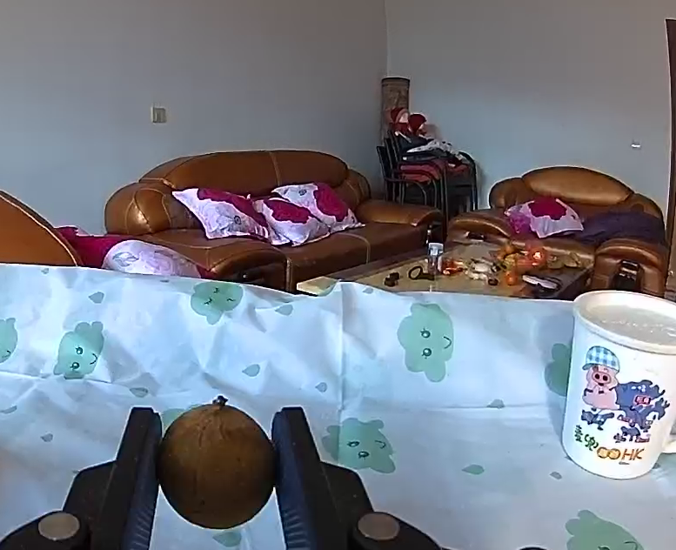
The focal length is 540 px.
foreground pick, the point at (321,511) vs the point at (53,428): point at (321,511)
greater camera distance (the point at (263,388), the brown fruit @ (215,463)): point at (263,388)
the point at (321,511) / the brown fruit @ (215,463) distance (meters): 0.03
the point at (642,106) vs the point at (496,164) nearer: point at (642,106)
the point at (278,238) depth (from camera) (meters): 2.75
the point at (438,4) depth from viewpoint (meters): 4.37
the point at (496,164) → the point at (53,428) length (meters): 4.47
